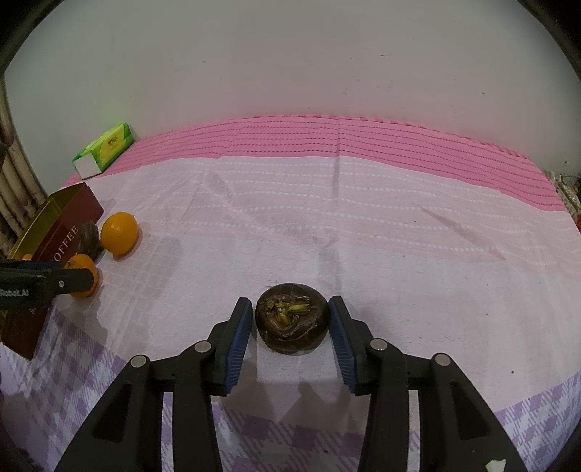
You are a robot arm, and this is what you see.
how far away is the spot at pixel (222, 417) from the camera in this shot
Maybe 8.6cm.

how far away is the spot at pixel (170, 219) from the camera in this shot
Maybe 18.9cm.

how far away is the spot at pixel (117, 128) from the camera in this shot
Maybe 33.7cm.

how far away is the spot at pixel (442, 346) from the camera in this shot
Maybe 9.8cm.

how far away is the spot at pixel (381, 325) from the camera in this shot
Maybe 11.3cm.

